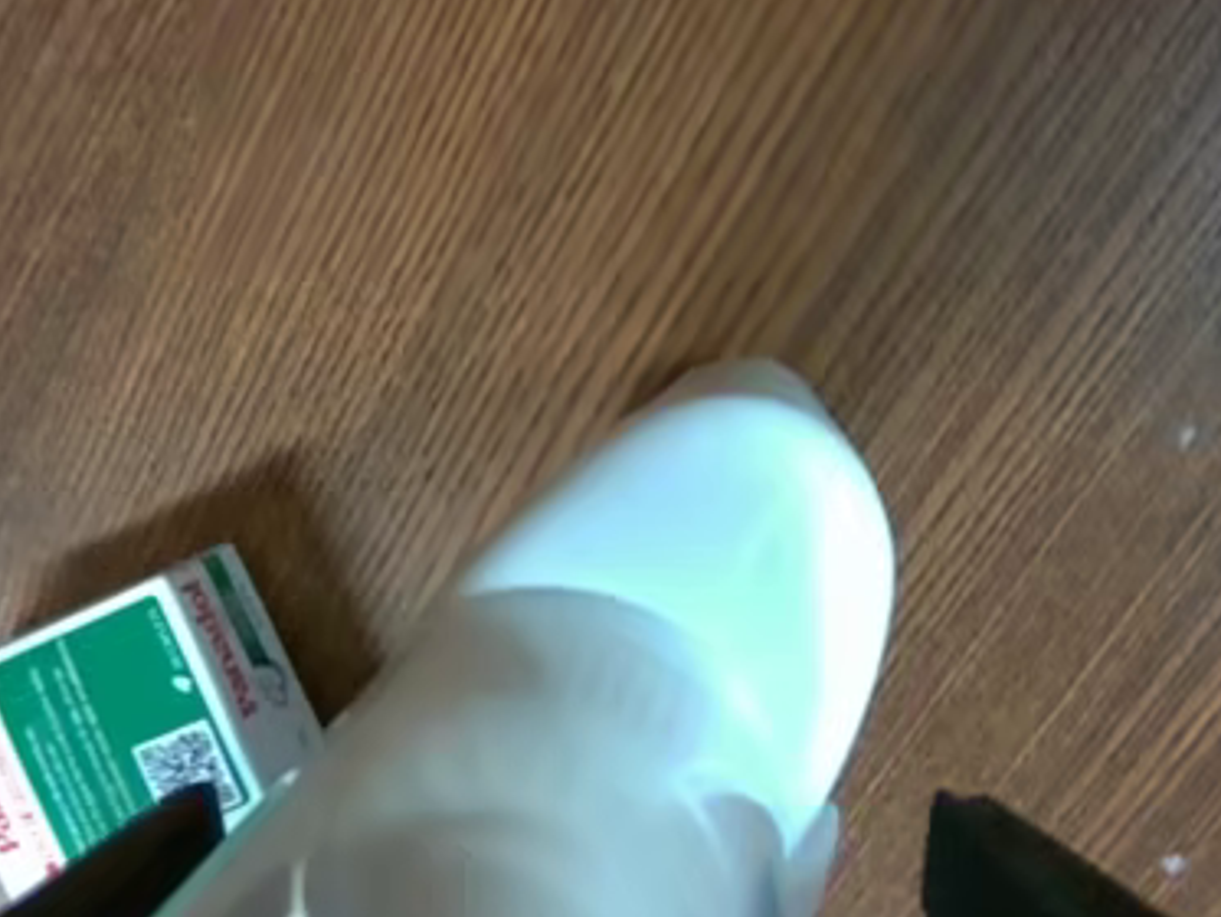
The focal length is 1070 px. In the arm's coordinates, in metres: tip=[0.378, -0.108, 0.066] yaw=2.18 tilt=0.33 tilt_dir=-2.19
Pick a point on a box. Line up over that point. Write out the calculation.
Box: pixel (132, 702)
Spot straight below the gripper: (661, 611)
Gap right in the picture ≈ -0.077 m
Gap up in the picture ≈ -0.010 m
Picture right, in the arm's axes = (cos(yaw), sin(yaw)) = (cos(2.18), sin(2.18)) = (-0.572, 0.820)
Picture up, in the arm's axes = (-sin(yaw), cos(yaw)) = (-0.820, -0.572)
Move = gap right * picture right + gap up * picture up = -0.077 * (-0.572, 0.820) + (-0.010) * (-0.820, -0.572) = (0.052, -0.057) m
New position = tip + move = (0.378, -0.108) + (0.052, -0.057) = (0.430, -0.165) m
Length of the move = sqrt(0.052^2 + (-0.057)^2) = 0.077 m
Lined up already (within 0.02 m)? 0.077 >= 0.02, so no
